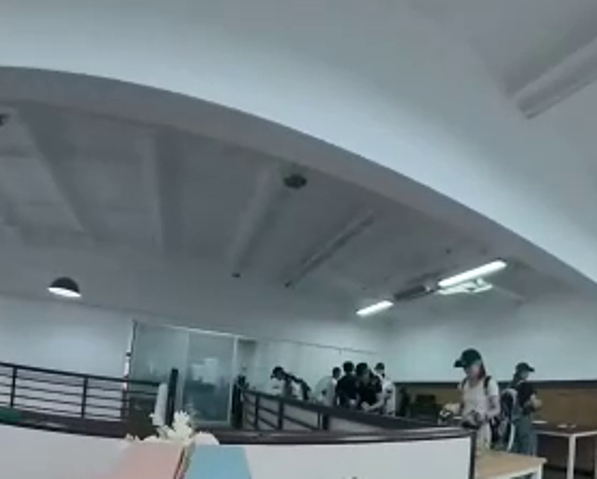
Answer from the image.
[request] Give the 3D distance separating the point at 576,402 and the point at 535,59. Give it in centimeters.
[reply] 422.9 centimeters.
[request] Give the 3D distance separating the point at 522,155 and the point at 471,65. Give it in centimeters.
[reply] 79.0 centimeters.
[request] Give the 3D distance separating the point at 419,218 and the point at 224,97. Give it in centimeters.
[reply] 342.1 centimeters.
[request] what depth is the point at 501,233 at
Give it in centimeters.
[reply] 175.5 centimeters.
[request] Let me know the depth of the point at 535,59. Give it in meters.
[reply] 2.114 meters.
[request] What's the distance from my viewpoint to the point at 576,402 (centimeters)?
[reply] 301.8 centimeters.
